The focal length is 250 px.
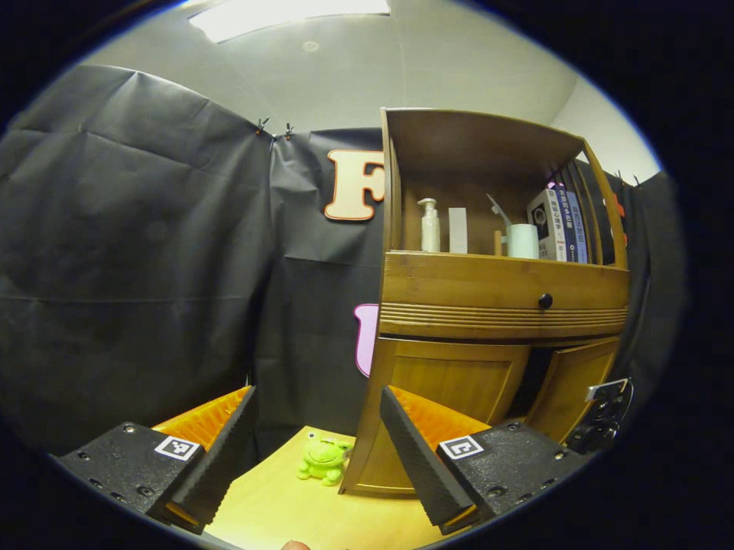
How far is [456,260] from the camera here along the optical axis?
374mm

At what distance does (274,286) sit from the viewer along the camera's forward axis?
0.814m

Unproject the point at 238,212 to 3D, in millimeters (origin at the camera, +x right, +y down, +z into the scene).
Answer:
(-397, -228, 669)

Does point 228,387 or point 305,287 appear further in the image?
point 305,287

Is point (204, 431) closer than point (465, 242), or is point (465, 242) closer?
point (204, 431)

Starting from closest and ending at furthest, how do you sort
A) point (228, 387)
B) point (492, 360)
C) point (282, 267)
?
point (492, 360)
point (228, 387)
point (282, 267)

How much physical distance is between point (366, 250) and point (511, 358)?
66.1cm

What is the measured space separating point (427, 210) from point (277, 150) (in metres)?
0.748

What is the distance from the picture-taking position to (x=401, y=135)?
599 millimetres

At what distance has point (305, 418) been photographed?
890 mm

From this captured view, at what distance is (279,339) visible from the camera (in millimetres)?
792

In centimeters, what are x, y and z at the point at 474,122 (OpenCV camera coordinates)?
(31.0, -44.6, 48.3)

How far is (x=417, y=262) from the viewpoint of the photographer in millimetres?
391

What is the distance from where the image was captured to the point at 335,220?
0.916 meters

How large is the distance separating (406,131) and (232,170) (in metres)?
0.559

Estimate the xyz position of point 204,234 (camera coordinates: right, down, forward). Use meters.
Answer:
(-0.418, -0.123, 0.529)

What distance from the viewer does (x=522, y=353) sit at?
1.115ft

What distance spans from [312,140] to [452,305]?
1.005 metres

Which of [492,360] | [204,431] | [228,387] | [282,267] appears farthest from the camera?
[282,267]

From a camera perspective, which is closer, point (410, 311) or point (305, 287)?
point (410, 311)

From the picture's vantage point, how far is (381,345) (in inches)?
15.49

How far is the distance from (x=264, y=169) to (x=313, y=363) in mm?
906

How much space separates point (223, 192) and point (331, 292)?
550 millimetres
